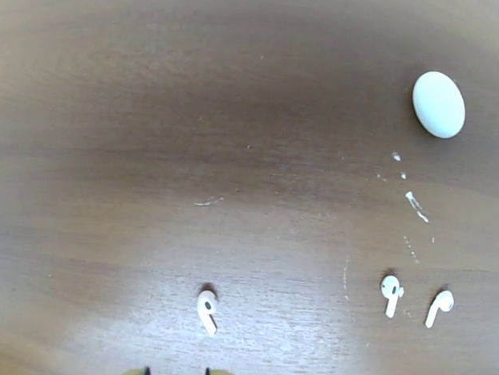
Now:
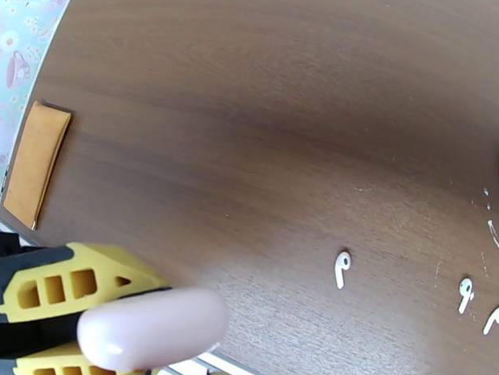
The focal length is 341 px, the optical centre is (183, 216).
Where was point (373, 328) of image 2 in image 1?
[273, 365]
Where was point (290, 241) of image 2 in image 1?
[131, 291]
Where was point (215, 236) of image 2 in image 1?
[46, 302]
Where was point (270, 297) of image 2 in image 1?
[131, 359]
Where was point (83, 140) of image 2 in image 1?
out of view
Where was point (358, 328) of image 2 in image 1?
[253, 370]
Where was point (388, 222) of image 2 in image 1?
[258, 237]
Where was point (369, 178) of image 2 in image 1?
[217, 185]
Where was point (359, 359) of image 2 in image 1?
out of view
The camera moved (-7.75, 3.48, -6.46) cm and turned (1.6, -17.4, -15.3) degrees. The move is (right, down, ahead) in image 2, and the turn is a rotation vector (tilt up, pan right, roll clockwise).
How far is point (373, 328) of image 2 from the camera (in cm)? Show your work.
Match in image 1: (273, 365)
Lens distortion: too large to triangulate
Depth ≈ 25.9 cm
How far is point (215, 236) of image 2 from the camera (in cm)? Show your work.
Match in image 1: (46, 302)
Lens distortion: too large to triangulate
Depth ≈ 33.4 cm
